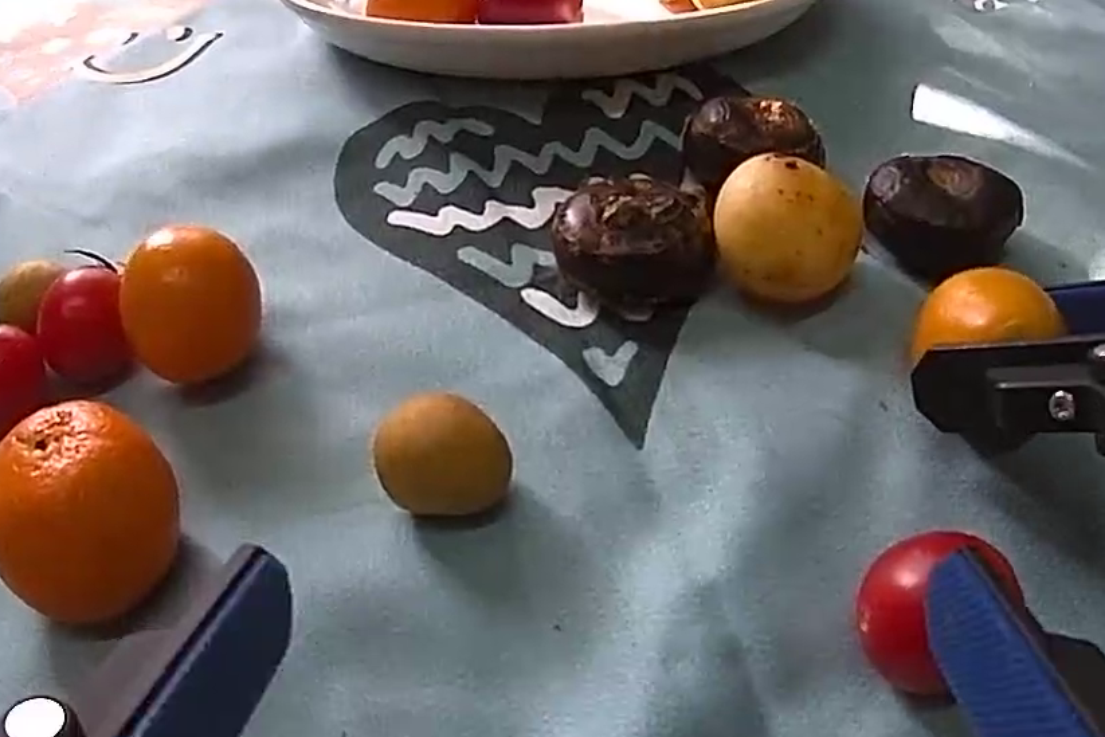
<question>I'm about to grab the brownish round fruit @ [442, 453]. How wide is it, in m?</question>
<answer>0.028 m</answer>
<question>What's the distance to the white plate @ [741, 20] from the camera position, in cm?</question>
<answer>27.0 cm</answer>
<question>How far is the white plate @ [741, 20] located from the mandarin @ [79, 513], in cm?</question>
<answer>24.6 cm</answer>
